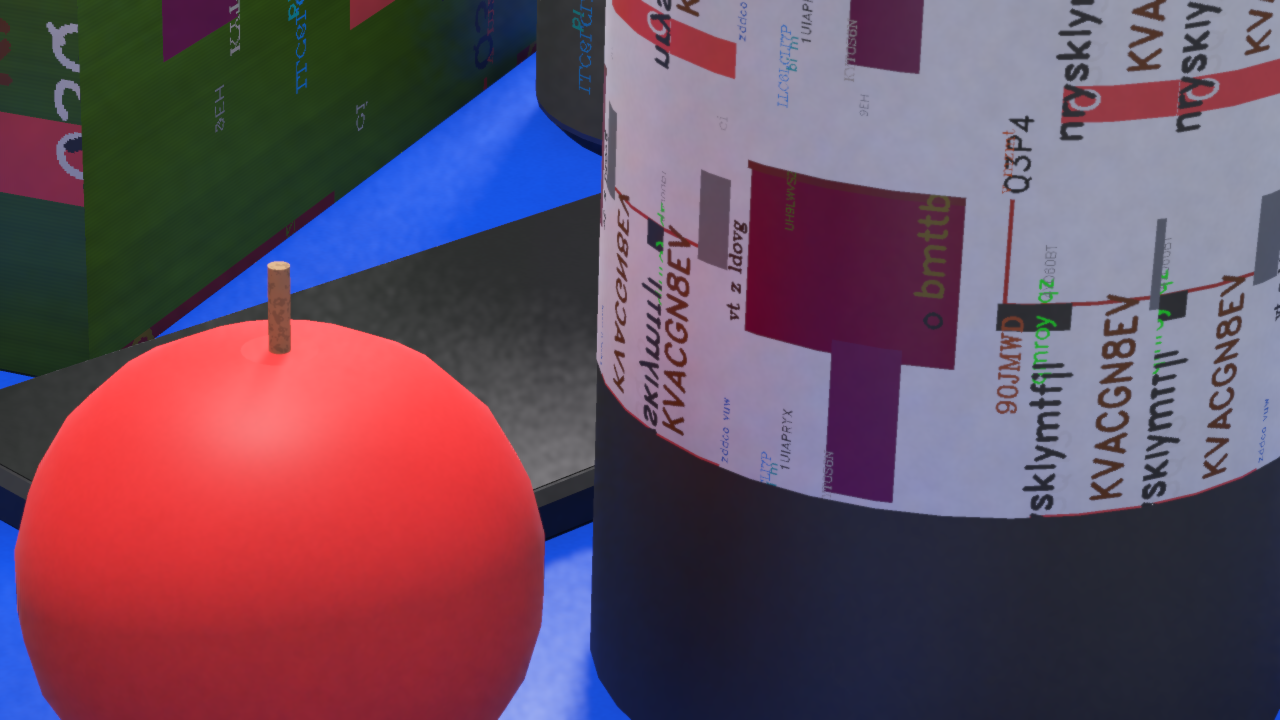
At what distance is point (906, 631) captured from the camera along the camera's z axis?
16.39 inches

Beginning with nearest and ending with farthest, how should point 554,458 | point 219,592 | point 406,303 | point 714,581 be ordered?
point 219,592
point 714,581
point 554,458
point 406,303

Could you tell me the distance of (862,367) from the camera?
1.329 ft

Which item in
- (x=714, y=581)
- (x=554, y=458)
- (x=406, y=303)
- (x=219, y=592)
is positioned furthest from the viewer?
(x=406, y=303)

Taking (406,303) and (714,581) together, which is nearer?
(714,581)

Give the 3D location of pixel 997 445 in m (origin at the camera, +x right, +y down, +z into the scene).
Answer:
(0.040, 0.009, 0.406)

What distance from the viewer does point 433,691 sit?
0.398 m

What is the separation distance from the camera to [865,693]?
16.56 inches

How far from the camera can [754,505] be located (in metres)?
0.418

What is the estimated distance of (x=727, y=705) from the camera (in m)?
0.430

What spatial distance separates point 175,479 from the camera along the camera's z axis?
15.49 inches

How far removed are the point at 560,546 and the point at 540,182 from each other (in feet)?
0.444

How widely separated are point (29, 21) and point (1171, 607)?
18.7 cm

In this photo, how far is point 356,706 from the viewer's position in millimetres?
394

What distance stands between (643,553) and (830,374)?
42mm

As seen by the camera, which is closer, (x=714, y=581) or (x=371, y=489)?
(x=371, y=489)

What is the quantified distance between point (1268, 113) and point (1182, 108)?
0.043 feet

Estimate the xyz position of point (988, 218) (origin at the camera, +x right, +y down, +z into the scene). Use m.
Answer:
(0.038, -0.015, 0.395)

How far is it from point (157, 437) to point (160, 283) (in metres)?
0.151

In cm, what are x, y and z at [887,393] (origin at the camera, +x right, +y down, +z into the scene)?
(2.7, 0.4, 40.5)

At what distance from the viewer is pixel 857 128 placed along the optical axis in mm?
394

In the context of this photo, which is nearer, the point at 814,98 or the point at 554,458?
the point at 814,98
